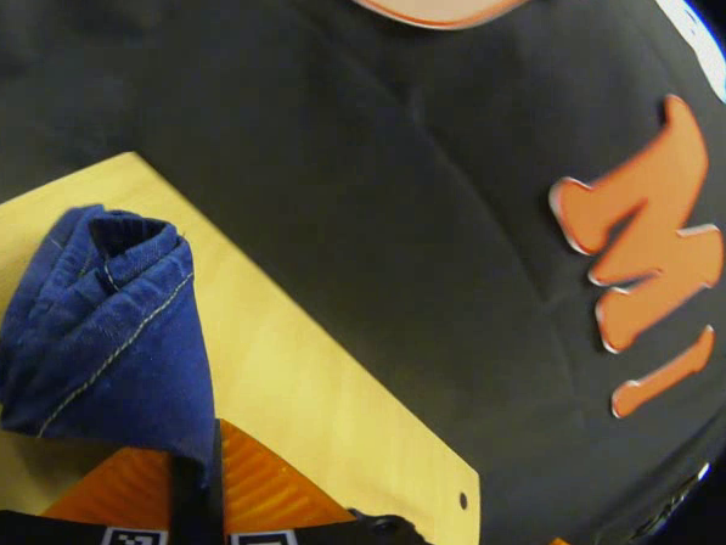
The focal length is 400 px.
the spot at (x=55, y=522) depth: 5 centimeters.
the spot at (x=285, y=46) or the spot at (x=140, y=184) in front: The spot at (x=285, y=46).
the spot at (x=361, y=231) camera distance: 54 centimeters.
